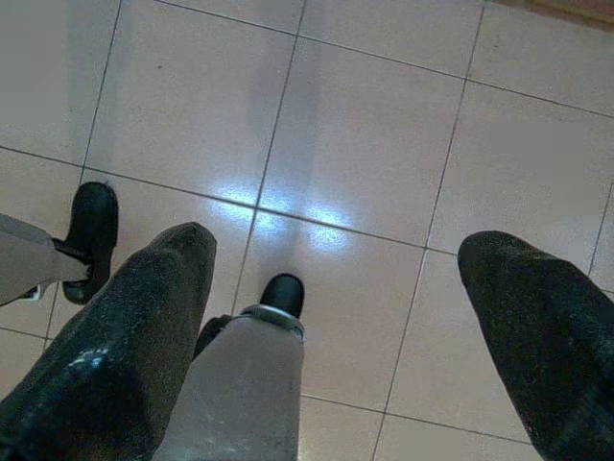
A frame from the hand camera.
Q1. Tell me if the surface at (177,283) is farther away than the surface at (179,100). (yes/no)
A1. no

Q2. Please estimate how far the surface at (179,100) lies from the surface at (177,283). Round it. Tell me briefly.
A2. approx 63 cm

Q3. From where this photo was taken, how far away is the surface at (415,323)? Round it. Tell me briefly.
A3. About 65 cm from the camera.

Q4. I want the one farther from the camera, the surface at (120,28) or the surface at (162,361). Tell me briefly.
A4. Farther: the surface at (120,28)

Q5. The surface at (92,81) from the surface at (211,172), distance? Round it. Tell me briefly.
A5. About 25 cm, straight-line.

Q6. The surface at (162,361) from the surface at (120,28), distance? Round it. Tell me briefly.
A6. roughly 72 cm

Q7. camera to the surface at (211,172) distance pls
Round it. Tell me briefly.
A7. Estimated at 63 cm.

